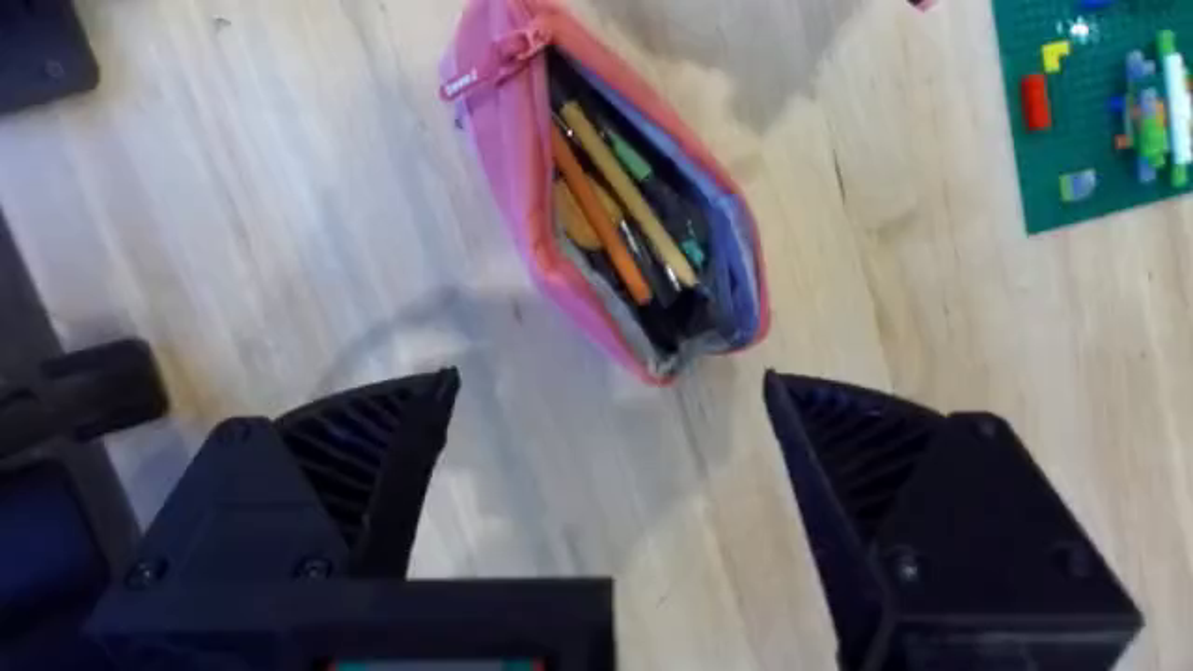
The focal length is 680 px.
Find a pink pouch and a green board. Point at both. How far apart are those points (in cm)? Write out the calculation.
Pink pouch: at (494, 64), depth ≈ 30.2 cm
Green board: at (1111, 30), depth ≈ 42.1 cm
Difference in the image plane ≈ 36.8 cm
Depth difference = 42.1 − 30.2 = 11.9 cm
Distance = √(difference in the image plane² + depth difference²) = √(36.8² + 11.9²) = 38.7 cm
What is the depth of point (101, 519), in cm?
37.1
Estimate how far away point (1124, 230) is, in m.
0.45
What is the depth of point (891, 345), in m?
0.43
